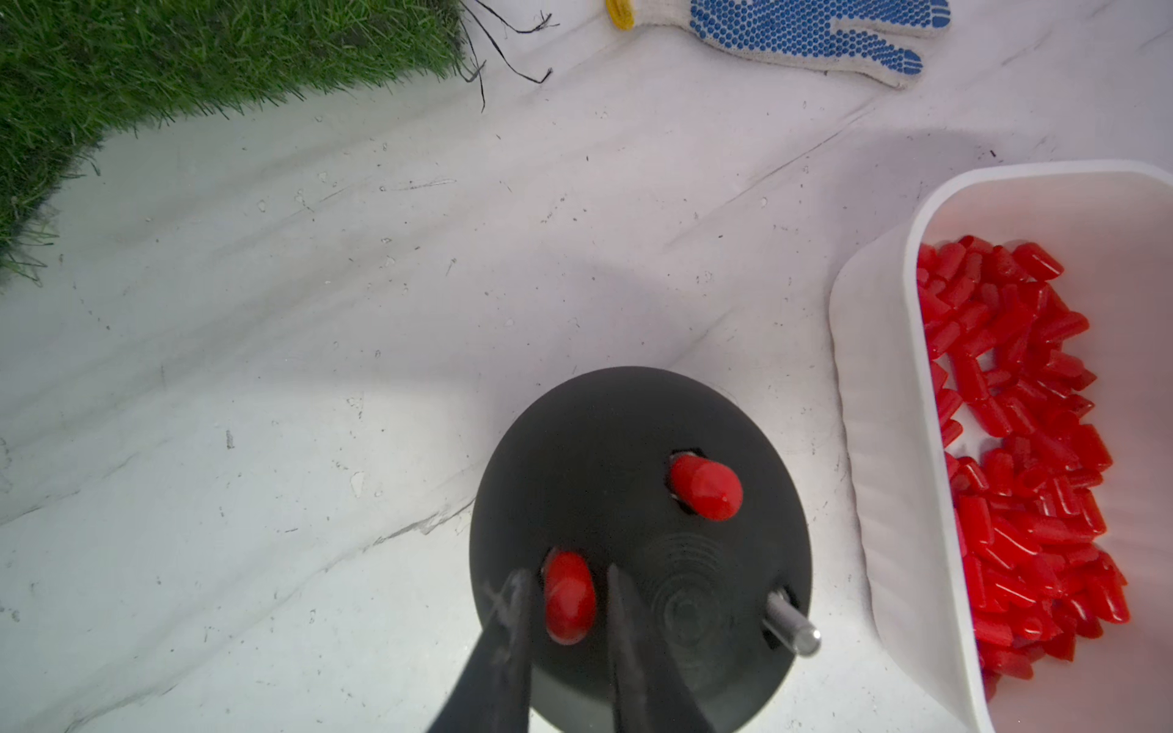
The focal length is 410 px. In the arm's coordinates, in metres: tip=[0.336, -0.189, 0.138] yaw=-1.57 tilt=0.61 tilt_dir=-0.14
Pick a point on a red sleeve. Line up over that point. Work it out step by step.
Red sleeve: pixel (569, 600)
Going straight down, the gripper lands at: (577, 594)
Offset right in the image: about -0.003 m
Offset up in the image: about 0.002 m
Image right, in the arm's axes = (cos(yaw), sin(yaw)) = (cos(-1.57), sin(-1.57)) = (0.001, -1.000)
Image up, in the arm's axes = (-sin(yaw), cos(yaw)) = (1.000, 0.001)
Move = offset right * image right + offset up * image up = -0.003 * (0.001, -1.000) + 0.002 * (1.000, 0.001) = (0.002, 0.003) m
New position = tip + move = (0.336, -0.189) + (0.002, 0.003) = (0.338, -0.186) m
Distance to move = sqrt(0.002^2 + 0.003^2) = 0.004 m
Lined up to begin with (within 0.02 m)? 0.004 < 0.02, so yes
